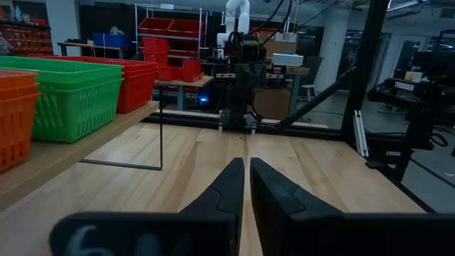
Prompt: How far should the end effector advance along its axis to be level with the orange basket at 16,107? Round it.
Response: 0.07 meters.

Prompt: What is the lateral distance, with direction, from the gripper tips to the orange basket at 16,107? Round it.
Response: 0.17 meters left.

